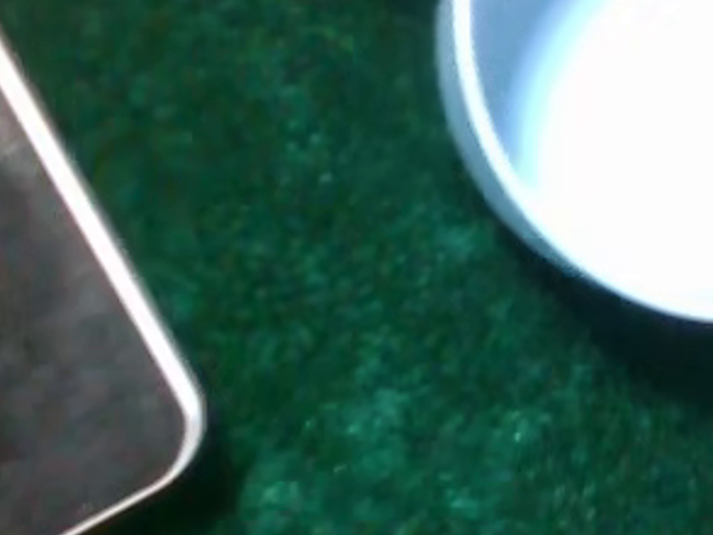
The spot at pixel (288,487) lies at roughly three hundred sixteen millimetres from the camera.
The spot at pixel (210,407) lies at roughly three hundred fifteen millimetres from the camera.
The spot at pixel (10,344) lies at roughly two hundred seventy-nine millimetres from the camera.
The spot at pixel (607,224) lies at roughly three hundred twenty-five millimetres from the camera.
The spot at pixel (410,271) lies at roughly three hundred twenty-one millimetres from the camera.
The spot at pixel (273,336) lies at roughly three hundred seventeen millimetres from the camera.
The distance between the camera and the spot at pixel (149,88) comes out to three hundred fifteen millimetres.
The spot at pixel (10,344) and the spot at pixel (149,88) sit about sixty-six millimetres from each other.
